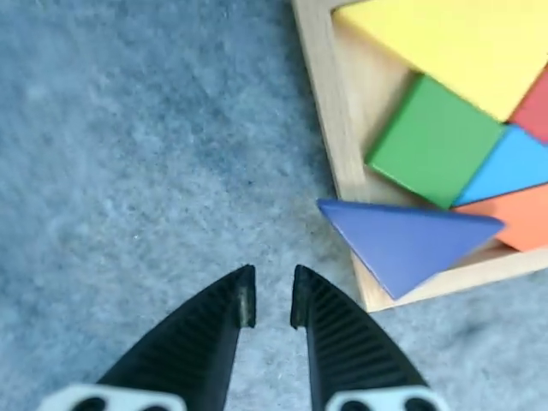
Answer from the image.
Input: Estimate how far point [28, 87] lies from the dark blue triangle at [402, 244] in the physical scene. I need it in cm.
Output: 13.9 centimetres.
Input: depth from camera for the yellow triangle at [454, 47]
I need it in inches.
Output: 4.9 inches.
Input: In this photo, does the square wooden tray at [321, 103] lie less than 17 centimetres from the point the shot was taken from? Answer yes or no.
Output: Yes.
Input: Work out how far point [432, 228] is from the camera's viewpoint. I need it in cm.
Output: 13.4 centimetres.
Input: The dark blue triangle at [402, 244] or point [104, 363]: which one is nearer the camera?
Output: The dark blue triangle at [402, 244].
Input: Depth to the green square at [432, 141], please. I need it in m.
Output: 0.134 metres.
